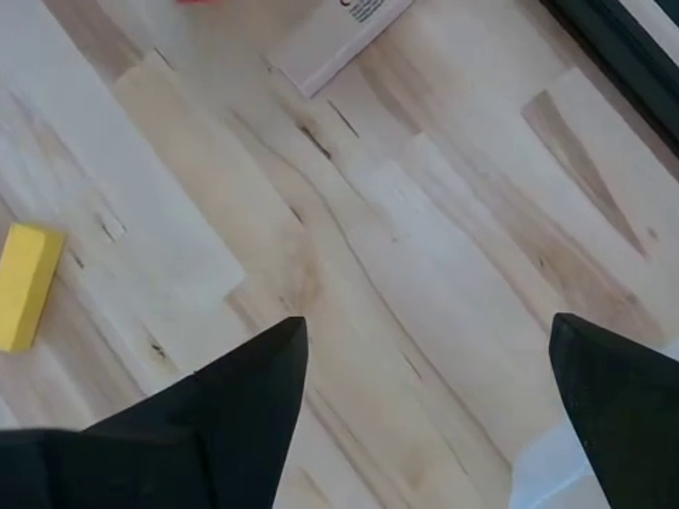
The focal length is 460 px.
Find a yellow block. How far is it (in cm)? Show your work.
Pixel: (20, 287)
Endpoints: (0, 350), (41, 225)
Size in the image = √((41 − 0)² + (350 − 225)²) = 132 px
Physical size ≈ 7.8 cm
Distance = focal length × physical size ÷ size in the image = 460 × 7.8 ÷ 132 = 27.2 cm
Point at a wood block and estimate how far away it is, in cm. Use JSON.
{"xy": [338, 41], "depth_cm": 25.7}
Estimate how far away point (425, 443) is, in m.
0.257
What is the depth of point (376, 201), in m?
0.265
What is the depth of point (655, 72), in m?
0.241
